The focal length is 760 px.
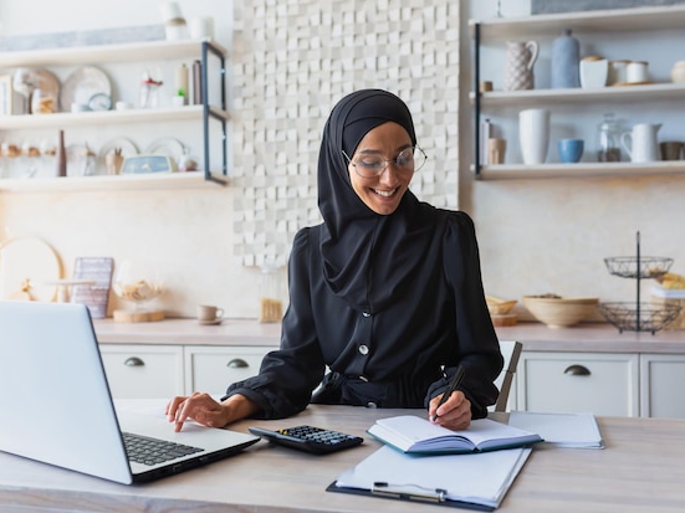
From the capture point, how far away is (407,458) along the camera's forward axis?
44.6 inches

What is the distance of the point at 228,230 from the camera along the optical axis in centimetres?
353

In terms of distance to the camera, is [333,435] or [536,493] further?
[333,435]

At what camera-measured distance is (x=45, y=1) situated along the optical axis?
12.3 ft

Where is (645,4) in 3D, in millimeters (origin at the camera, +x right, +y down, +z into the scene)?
(1198, -997, 2999)

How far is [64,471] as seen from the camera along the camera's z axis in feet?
3.60

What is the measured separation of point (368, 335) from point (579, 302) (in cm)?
158

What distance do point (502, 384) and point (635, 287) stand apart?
5.28 ft

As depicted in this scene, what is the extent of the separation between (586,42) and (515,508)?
267 centimetres

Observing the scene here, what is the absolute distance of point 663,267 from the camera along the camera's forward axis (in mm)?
3077

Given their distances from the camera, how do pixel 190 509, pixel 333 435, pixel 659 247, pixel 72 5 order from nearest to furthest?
1. pixel 190 509
2. pixel 333 435
3. pixel 659 247
4. pixel 72 5

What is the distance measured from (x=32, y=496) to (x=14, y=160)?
3.09m

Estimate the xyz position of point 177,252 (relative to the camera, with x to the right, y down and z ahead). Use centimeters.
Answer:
(-78, -2, 359)

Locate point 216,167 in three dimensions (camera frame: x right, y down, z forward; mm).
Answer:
(-585, -417, 3544)

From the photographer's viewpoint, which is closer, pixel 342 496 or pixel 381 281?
pixel 342 496

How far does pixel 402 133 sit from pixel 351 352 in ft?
1.55

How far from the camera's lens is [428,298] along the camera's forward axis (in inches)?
62.8

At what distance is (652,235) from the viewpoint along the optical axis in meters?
3.13

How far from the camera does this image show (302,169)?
134 inches

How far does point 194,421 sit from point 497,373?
61 centimetres

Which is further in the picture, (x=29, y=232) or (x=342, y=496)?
(x=29, y=232)

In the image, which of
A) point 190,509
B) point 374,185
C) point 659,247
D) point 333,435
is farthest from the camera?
point 659,247

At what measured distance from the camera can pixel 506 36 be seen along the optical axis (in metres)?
3.24
